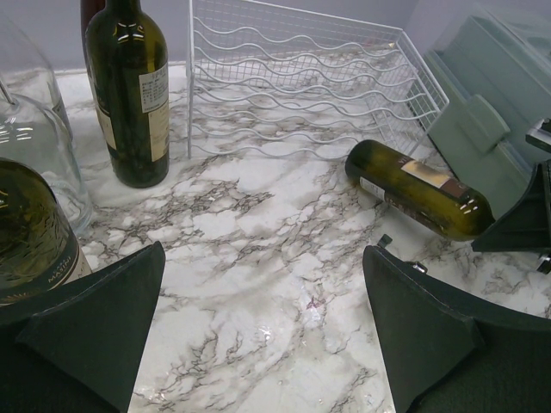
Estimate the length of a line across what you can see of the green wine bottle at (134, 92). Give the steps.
True size ≈ 7.6 cm
Edges: (94, 98), (167, 88)
Size in pixels = √((167 - 94)² + (98 - 88)²) = 74 px
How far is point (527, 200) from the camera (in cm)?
37.9
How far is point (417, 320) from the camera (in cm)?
9.4
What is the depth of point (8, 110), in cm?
27.9
